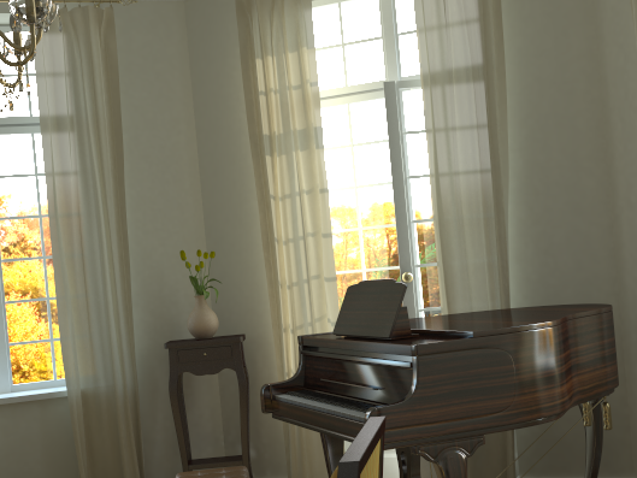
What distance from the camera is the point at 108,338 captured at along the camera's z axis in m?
7.07

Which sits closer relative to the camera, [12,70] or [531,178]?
[531,178]

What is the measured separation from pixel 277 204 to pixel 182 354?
3.88 feet

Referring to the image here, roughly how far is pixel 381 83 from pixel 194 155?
1.41m

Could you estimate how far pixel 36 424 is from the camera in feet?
23.2

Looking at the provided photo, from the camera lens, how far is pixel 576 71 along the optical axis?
6495mm

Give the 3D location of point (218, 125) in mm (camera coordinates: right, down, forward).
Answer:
(-700, -790, 7504)

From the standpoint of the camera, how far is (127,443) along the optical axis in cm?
707

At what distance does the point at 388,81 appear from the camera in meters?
7.29

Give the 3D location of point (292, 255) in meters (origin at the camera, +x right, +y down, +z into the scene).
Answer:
(-0.18, 0.11, 7.07)

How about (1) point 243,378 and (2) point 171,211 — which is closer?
(1) point 243,378

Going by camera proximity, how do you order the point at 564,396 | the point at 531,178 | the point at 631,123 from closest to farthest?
the point at 564,396, the point at 631,123, the point at 531,178

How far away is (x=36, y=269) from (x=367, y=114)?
2540mm

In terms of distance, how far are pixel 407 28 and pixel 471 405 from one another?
3.39m

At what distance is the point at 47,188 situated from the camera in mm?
7013

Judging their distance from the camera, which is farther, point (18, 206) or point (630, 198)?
point (18, 206)

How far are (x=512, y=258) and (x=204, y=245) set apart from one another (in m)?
2.21

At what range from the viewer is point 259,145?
7216 millimetres

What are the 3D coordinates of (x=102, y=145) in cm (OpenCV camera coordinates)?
(-144, -63, 715)

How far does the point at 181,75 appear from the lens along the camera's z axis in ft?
24.8

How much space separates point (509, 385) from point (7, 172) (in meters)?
4.19

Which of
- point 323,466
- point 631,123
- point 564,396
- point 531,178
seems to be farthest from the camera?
point 323,466

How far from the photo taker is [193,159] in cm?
756
